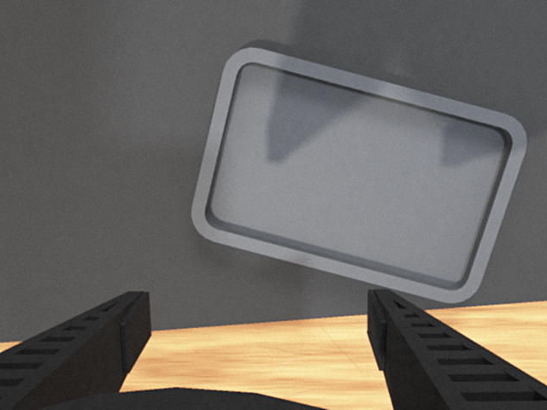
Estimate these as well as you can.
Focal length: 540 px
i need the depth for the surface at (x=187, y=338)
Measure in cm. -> Approximately 28.8 centimeters.
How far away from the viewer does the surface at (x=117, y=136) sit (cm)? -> Approximately 27.0 centimeters.
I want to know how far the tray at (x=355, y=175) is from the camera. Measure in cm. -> Approximately 26.0 centimeters.
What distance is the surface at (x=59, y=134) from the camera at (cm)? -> Approximately 27.2 centimeters.
